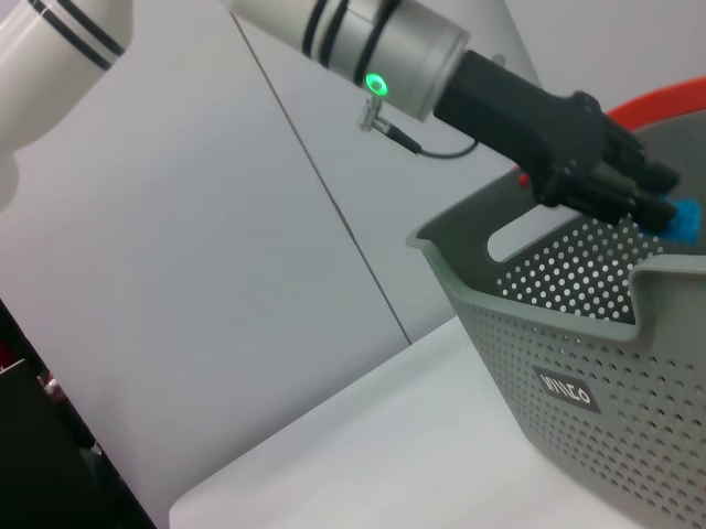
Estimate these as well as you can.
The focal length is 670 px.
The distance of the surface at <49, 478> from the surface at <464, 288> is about 524mm.
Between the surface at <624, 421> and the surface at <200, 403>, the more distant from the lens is the surface at <200, 403>.
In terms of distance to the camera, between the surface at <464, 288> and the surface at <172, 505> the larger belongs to the surface at <172, 505>.
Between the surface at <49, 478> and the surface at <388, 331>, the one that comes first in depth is the surface at <49, 478>.
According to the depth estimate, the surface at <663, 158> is 550mm from the camera.
